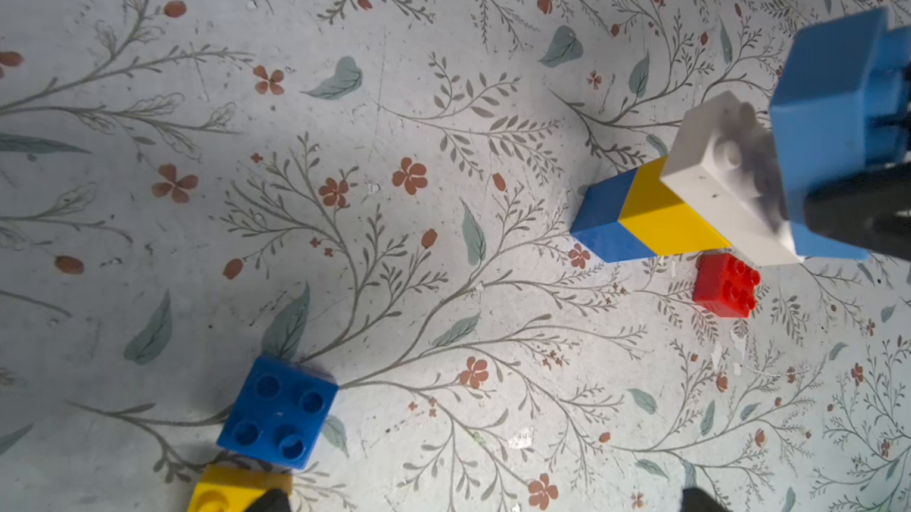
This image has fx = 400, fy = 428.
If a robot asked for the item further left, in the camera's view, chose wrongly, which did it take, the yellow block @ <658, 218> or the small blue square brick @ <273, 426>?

The yellow block.

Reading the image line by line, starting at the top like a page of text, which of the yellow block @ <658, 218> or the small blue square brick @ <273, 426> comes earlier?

The yellow block.

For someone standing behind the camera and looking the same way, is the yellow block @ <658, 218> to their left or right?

Right.

